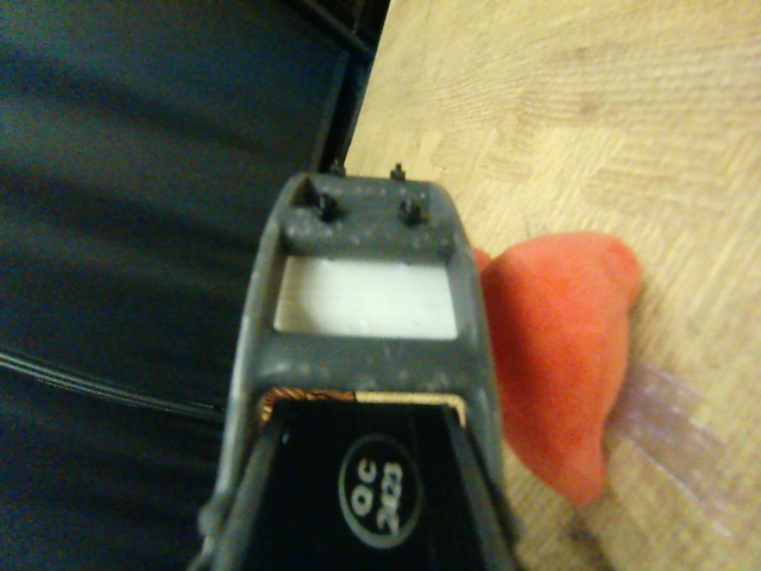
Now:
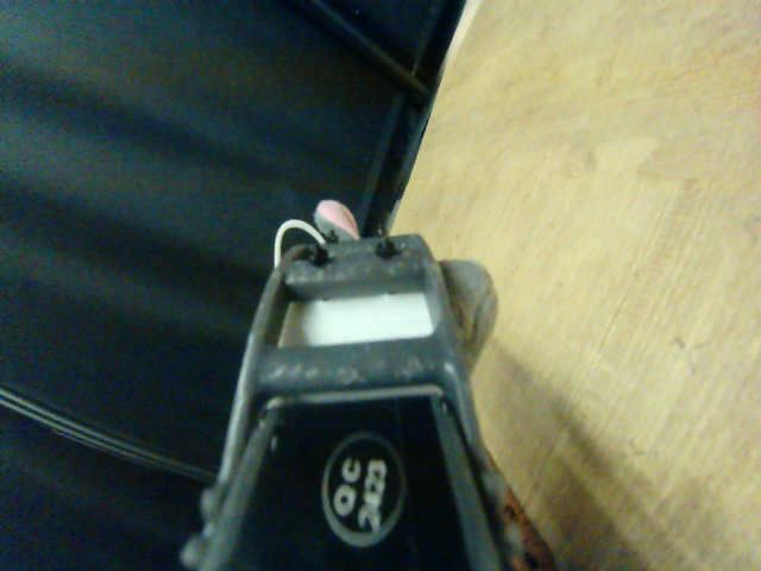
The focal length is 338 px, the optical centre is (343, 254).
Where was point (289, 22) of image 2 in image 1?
out of view
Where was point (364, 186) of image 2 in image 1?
[314, 146]
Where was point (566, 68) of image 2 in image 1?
[437, 46]
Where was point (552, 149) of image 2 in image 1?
[416, 121]
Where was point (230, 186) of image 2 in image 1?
[179, 148]
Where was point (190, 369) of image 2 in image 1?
[158, 319]
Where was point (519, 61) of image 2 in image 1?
[421, 31]
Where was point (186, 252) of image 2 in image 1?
[142, 213]
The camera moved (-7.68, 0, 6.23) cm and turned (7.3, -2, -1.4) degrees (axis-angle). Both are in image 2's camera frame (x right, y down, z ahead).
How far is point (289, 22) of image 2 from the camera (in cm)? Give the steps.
Same point in image 1: out of view, so can't triangulate
Depth by eye: about 62.2 cm
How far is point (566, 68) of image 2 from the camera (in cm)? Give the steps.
Same point in image 1: (437, 46)
Lens distortion: too large to triangulate
Depth by eye: about 26.1 cm
